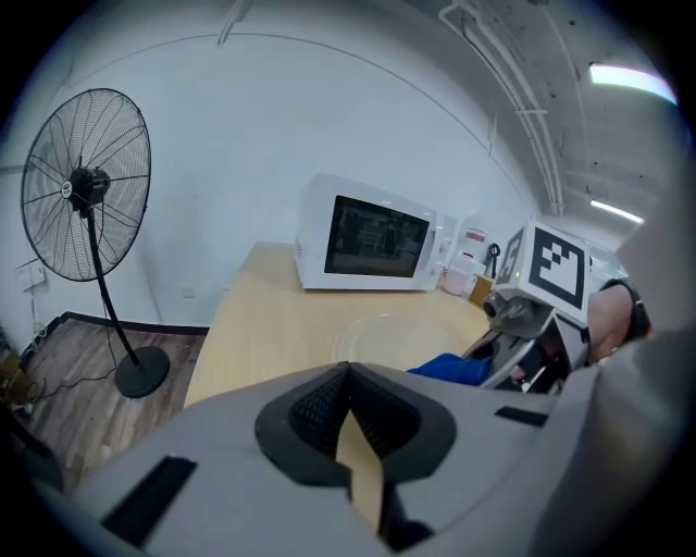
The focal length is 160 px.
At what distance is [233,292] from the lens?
31.0 centimetres

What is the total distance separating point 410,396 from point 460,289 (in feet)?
2.167

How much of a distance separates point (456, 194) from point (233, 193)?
6.010ft

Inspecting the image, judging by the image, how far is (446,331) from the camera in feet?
1.062

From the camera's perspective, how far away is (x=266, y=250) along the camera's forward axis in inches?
25.46

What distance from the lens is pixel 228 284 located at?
3.068 ft

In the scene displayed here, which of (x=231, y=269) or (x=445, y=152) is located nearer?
(x=231, y=269)

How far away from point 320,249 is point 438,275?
396mm

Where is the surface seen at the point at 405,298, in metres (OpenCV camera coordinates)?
(0.160, 0.051, 0.450)

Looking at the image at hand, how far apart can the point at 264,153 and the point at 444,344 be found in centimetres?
114.6

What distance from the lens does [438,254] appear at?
449mm

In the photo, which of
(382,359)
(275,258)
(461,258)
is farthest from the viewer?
(461,258)

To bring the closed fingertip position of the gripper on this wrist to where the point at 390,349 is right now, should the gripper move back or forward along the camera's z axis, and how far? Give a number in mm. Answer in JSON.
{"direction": "forward", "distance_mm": 137}

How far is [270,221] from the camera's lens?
888mm

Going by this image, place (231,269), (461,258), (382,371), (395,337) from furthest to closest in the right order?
(461,258) > (231,269) > (395,337) > (382,371)

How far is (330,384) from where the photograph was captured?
0.079 metres

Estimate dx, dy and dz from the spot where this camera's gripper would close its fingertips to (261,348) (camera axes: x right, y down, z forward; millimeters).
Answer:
(-127, 40, 91)

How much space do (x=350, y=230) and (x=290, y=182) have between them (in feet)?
2.503

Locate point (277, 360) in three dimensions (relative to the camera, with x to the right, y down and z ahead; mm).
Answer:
(-91, 103, 190)

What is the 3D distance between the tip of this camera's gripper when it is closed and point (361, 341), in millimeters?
155

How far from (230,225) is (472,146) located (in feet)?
7.623

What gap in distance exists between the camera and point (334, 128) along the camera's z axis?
2.615 ft

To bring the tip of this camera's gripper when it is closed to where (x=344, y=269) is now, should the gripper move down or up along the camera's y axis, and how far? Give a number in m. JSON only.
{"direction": "up", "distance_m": 0.079}

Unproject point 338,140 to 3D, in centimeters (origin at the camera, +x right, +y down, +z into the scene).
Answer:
(-6.1, -86.6, 83.6)

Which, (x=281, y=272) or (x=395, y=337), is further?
(x=281, y=272)

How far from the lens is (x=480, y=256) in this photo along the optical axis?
146.1 centimetres

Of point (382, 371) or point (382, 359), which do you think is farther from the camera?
point (382, 359)
